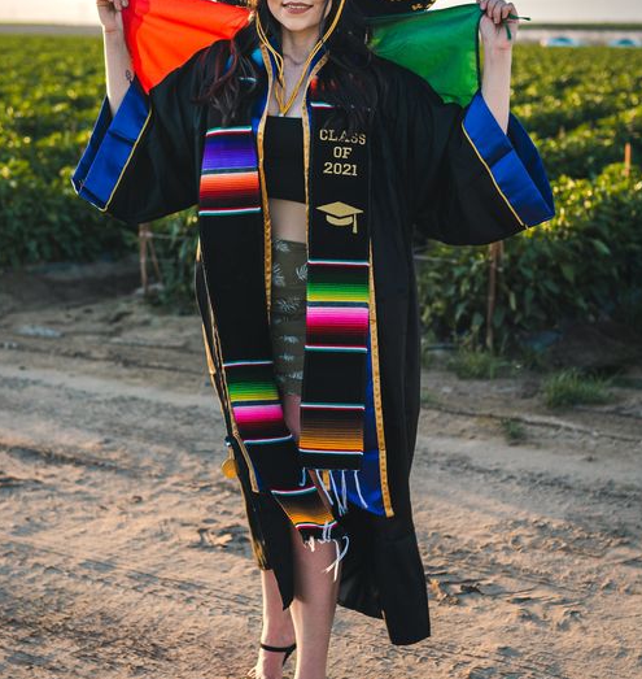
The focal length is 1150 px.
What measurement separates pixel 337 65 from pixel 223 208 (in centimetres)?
45

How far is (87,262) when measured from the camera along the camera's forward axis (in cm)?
931

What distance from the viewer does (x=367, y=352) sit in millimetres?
2863

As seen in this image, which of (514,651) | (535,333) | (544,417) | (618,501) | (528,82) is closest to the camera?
(514,651)

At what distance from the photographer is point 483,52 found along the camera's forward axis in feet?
9.50

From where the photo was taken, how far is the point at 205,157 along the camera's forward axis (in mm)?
2848

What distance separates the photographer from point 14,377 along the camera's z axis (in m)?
6.52

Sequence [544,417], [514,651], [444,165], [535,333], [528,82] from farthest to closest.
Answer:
[528,82] > [535,333] > [544,417] > [514,651] > [444,165]

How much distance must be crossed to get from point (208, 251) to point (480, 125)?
744mm

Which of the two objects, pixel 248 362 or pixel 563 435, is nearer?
pixel 248 362

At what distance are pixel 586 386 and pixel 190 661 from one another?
3.13 metres

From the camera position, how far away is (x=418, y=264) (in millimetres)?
7581

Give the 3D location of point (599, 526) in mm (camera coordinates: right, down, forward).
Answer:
(1056, 707, 4420)

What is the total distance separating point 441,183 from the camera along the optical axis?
296 centimetres

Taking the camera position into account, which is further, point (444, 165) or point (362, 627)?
point (362, 627)

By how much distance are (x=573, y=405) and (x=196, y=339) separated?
97.9 inches

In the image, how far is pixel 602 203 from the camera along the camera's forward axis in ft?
26.4

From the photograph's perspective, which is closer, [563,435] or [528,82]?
[563,435]

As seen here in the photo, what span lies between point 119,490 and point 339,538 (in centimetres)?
196

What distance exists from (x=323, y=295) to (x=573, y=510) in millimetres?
2149

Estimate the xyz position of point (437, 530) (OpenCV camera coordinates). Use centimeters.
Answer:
(44, 72, 441)

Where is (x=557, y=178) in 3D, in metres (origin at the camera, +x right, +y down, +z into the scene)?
(2.02, -1.38, 9.90)

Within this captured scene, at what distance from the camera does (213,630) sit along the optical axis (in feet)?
12.1
